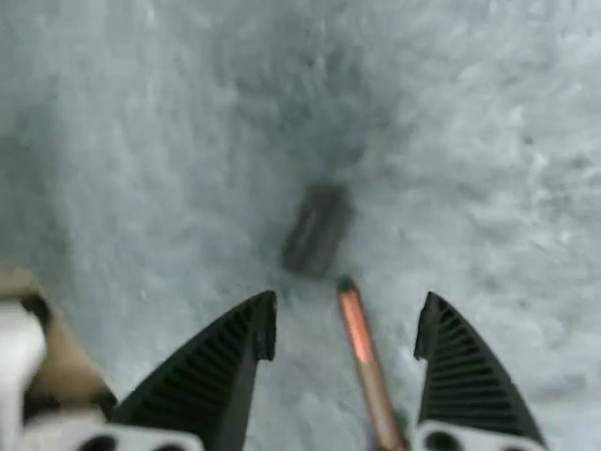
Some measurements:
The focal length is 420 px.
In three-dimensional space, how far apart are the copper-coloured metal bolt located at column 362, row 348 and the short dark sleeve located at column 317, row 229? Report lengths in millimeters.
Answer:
approx. 52 mm
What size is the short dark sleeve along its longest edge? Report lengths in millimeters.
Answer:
approx. 41 mm
